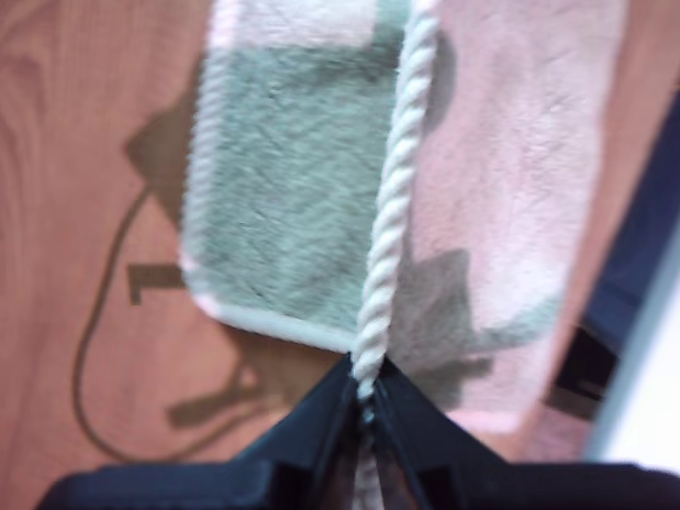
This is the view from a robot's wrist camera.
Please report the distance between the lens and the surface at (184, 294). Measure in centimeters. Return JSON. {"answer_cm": 23.9}
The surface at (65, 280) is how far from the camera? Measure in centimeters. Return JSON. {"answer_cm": 24.6}
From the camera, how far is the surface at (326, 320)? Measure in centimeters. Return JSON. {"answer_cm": 22.2}
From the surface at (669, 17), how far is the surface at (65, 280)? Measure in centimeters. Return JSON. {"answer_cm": 29.4}
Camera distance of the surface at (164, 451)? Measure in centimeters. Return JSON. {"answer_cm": 24.7}
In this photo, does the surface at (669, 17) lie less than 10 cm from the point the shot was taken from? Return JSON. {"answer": false}
